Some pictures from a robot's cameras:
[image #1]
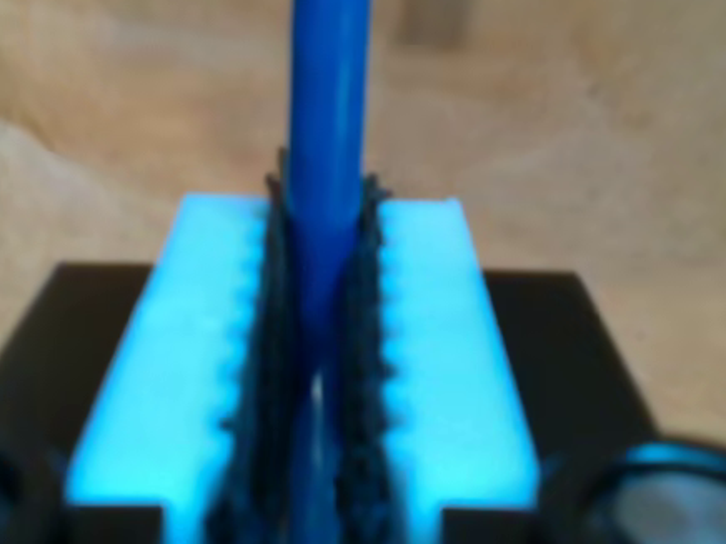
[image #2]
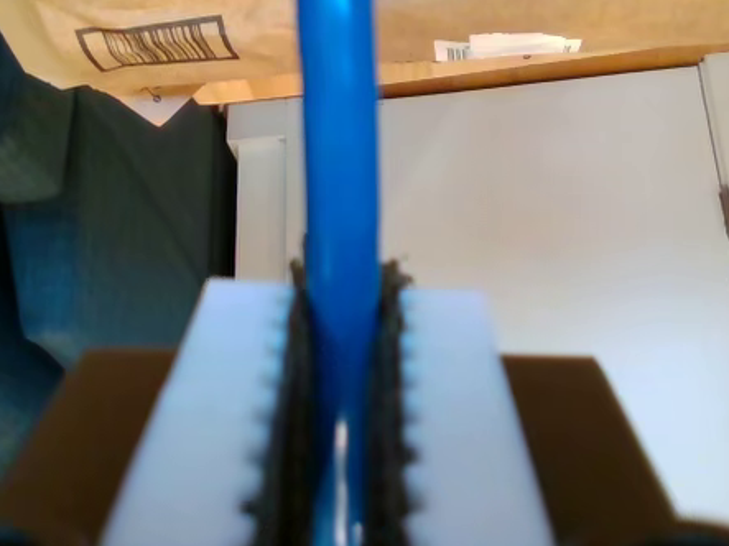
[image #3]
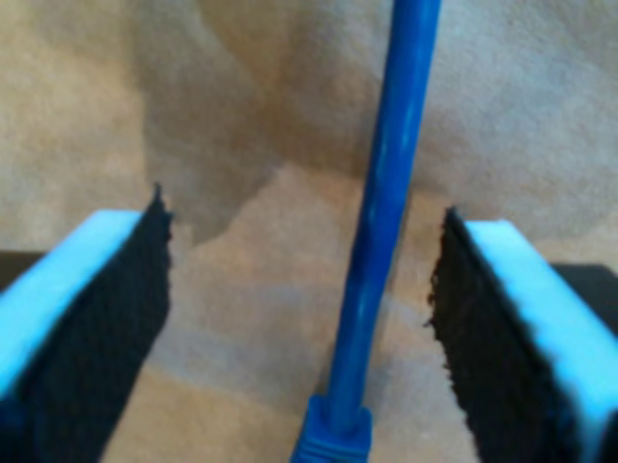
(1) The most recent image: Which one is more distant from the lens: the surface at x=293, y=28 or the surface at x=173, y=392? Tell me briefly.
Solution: Farther: the surface at x=173, y=392
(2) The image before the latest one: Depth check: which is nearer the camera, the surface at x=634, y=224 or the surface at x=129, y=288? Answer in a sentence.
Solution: The surface at x=129, y=288 is closer to the camera.
